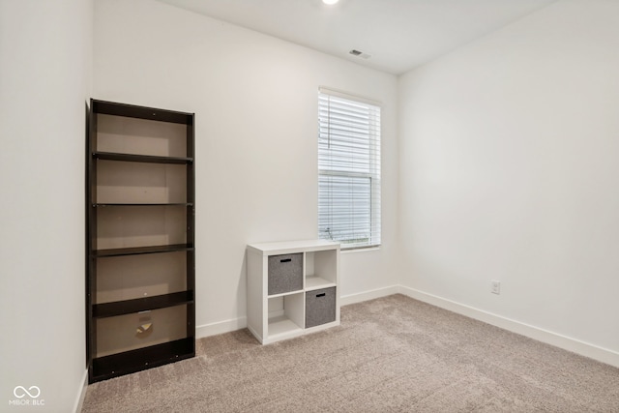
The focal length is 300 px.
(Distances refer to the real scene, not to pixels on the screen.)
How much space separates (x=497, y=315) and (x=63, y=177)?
3.46 meters

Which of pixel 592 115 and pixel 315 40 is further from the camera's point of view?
pixel 315 40

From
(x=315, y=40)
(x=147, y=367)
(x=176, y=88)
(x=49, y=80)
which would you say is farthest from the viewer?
(x=315, y=40)

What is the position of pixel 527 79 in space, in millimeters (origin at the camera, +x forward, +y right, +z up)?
(2613, 1902, 1105)

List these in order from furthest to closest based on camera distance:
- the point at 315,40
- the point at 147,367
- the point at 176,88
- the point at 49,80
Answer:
the point at 315,40 → the point at 176,88 → the point at 147,367 → the point at 49,80

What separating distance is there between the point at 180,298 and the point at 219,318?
0.52 m

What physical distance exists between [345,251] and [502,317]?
1.61m

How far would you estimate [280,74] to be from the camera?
2.98m

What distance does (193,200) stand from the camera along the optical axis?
2227mm

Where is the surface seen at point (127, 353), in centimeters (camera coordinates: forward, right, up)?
(221, -134, -108)

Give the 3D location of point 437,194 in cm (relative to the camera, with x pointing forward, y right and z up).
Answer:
(341, 146, 13)

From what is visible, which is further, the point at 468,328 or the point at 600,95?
the point at 468,328

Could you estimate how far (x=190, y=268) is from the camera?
2.29m

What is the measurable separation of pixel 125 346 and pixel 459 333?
9.07 feet

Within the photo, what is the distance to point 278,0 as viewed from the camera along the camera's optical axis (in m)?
2.40

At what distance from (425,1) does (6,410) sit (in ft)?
10.6

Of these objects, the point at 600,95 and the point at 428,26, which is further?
the point at 428,26

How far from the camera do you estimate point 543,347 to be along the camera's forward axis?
2.41 m

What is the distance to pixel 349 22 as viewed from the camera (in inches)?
106

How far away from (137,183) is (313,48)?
86.2 inches

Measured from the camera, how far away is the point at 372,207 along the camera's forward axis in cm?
370

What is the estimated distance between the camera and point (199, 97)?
258 centimetres

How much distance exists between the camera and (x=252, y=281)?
265 cm
